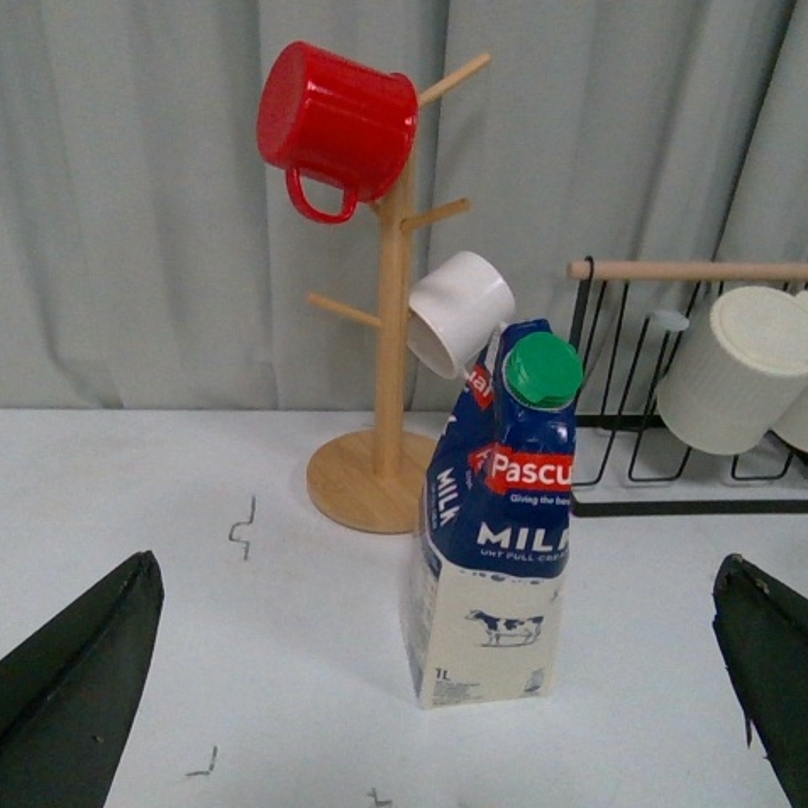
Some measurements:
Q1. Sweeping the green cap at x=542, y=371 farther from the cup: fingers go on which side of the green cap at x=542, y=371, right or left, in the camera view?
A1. left

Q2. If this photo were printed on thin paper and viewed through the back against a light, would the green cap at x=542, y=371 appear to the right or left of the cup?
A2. left

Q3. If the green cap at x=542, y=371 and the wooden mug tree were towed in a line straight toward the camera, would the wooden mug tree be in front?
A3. no

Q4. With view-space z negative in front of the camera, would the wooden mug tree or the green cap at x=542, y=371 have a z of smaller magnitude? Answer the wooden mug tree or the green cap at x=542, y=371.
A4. the green cap

